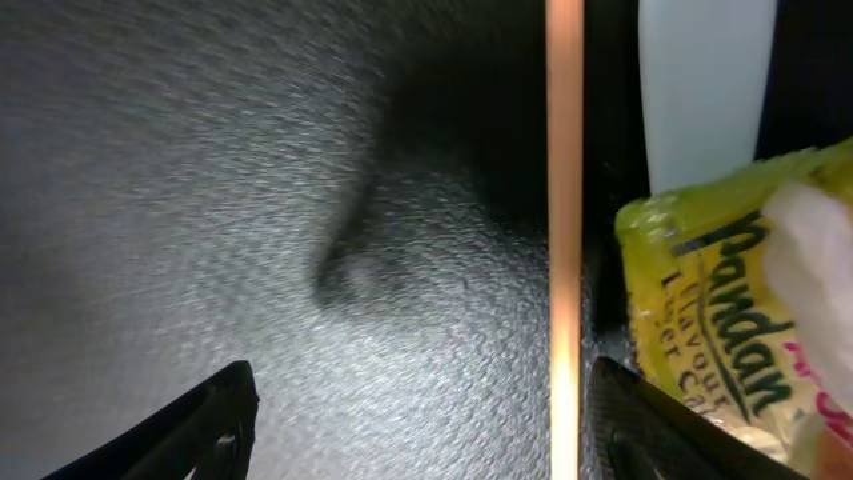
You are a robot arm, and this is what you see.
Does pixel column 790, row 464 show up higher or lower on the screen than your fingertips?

In the image, pixel column 790, row 464 appears lower than the fingertips.

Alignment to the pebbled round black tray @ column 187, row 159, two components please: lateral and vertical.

Move 60mm to the left and 44mm up.

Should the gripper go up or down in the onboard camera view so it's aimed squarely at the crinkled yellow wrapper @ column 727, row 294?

It has to go up to point at the crinkled yellow wrapper @ column 727, row 294.

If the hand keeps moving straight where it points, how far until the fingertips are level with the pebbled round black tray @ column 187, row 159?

The pebbled round black tray @ column 187, row 159 is 35mm ahead.

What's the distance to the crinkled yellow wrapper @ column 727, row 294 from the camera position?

76mm, roughly.

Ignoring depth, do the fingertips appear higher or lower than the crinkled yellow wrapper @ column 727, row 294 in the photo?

In the photo, the fingertips appear lower than the crinkled yellow wrapper @ column 727, row 294.

